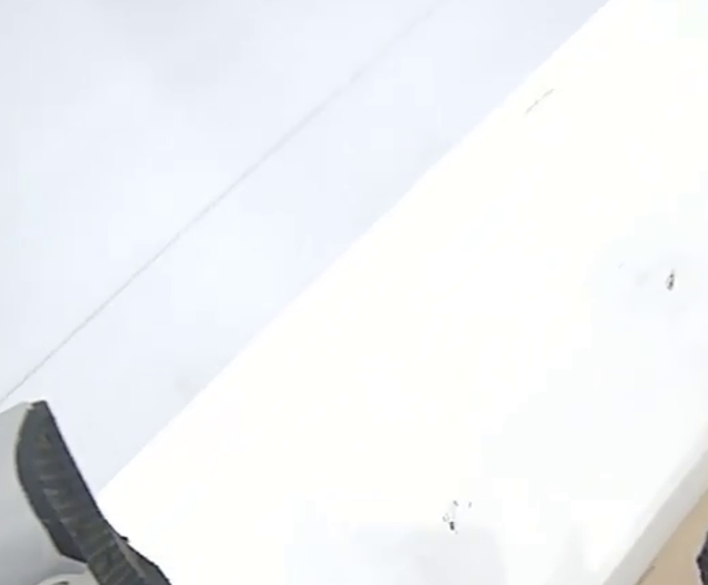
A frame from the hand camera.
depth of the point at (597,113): 401 millimetres
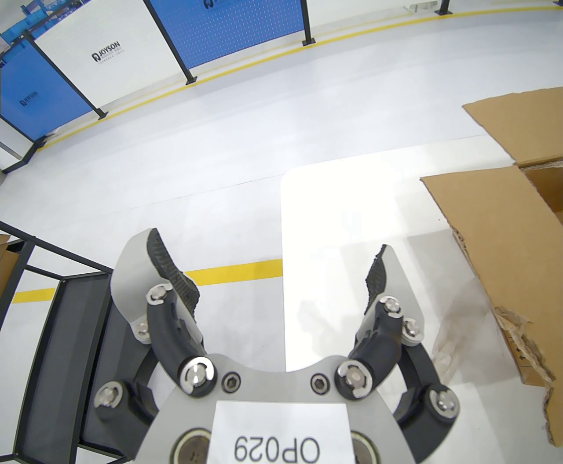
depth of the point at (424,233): 359 millimetres
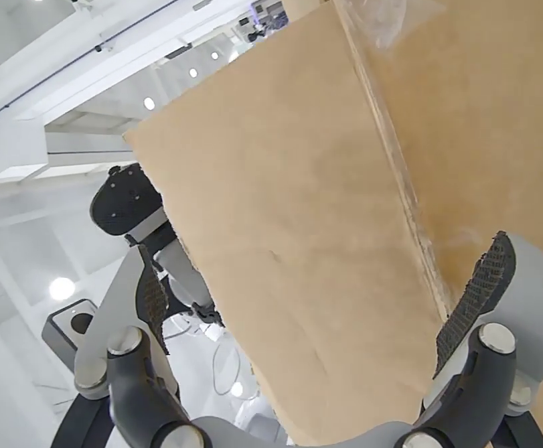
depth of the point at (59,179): 4839 millimetres
